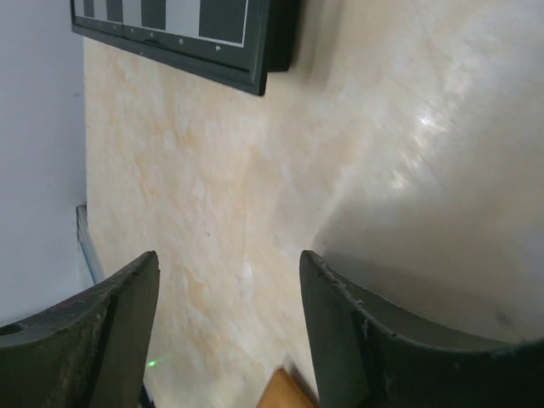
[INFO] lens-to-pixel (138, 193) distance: 328 millimetres
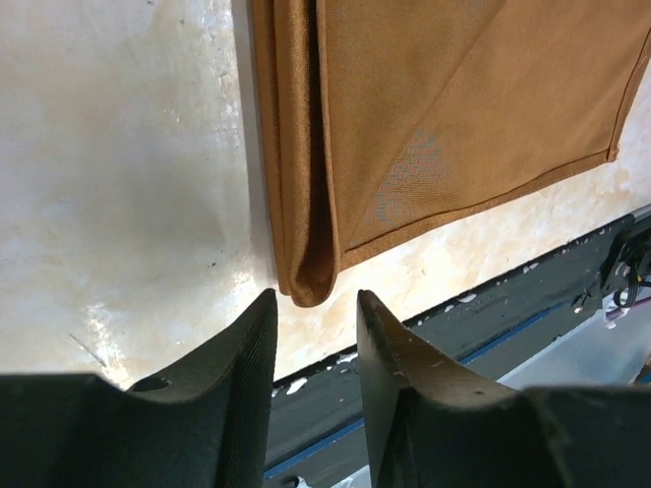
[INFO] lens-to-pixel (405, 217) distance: 198 millimetres
